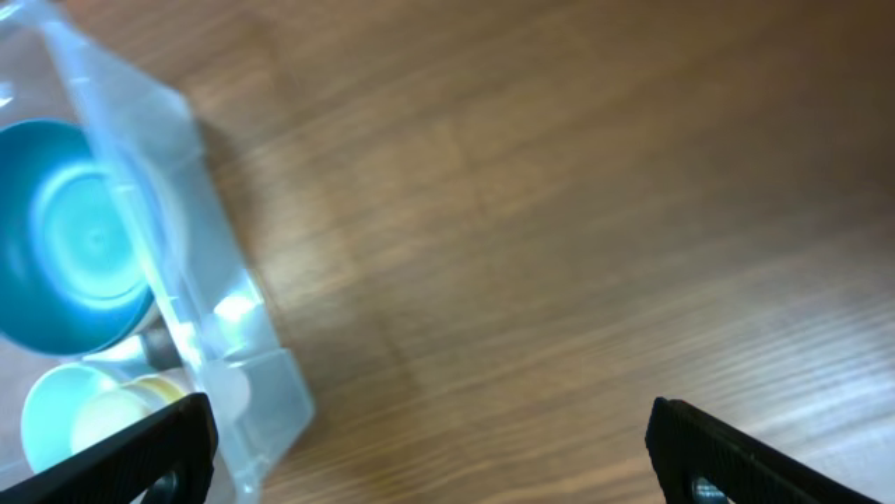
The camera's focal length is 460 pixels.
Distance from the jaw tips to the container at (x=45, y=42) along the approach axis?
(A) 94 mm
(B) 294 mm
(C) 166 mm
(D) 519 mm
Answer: B
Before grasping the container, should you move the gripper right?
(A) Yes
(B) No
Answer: B
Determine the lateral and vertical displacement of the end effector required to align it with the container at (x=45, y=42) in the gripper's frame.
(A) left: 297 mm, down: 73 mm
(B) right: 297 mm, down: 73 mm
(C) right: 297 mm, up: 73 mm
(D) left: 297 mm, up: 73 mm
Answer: D
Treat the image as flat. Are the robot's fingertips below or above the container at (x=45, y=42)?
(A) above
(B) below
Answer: B
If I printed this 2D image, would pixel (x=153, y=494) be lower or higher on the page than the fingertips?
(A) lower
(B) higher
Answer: A
